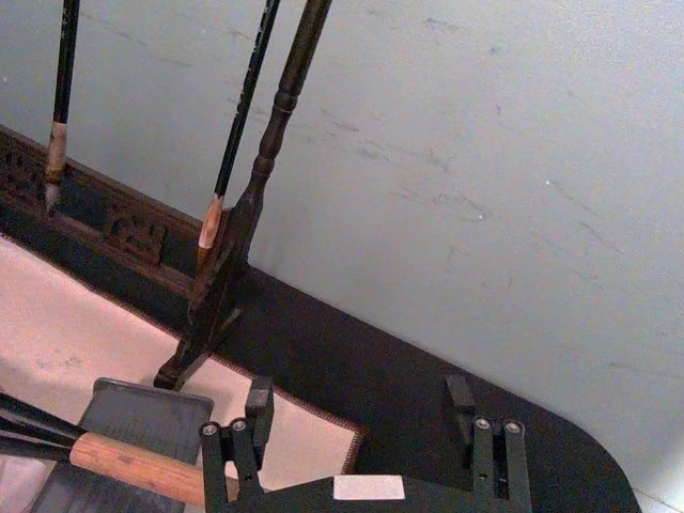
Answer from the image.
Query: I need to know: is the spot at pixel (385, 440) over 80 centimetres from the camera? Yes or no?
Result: no
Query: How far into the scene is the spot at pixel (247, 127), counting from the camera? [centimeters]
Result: 42.8
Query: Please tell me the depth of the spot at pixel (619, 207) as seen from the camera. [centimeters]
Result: 36.1
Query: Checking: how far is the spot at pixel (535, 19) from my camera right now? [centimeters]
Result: 33.0
